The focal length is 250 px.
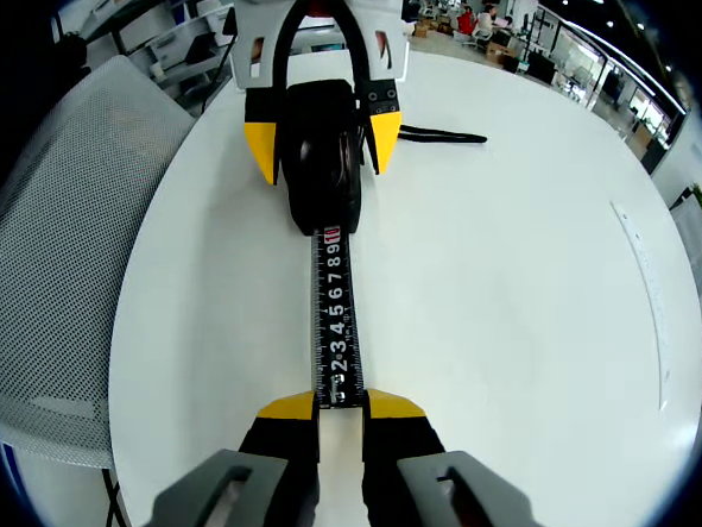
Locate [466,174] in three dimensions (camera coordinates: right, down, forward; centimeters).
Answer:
(10.2, -7.9, 19.6)

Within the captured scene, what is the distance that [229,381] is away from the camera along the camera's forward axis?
0.123m

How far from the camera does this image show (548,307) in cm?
13.9

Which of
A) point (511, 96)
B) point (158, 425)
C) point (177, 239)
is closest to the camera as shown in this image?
point (158, 425)

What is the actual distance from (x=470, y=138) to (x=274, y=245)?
0.212 meters

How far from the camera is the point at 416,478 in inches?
1.75

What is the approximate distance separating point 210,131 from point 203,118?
0.061 meters

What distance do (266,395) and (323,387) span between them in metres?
0.037

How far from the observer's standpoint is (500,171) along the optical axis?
200 millimetres

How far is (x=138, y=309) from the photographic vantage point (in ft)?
0.469

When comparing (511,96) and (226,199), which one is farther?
(511,96)

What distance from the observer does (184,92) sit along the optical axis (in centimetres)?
110.6

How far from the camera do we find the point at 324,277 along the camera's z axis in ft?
0.460

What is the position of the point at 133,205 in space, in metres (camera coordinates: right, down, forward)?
(-0.237, -0.068, 0.193)

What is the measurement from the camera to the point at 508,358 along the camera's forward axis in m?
0.125

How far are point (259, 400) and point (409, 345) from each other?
9.0 cm

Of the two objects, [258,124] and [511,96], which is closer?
[258,124]
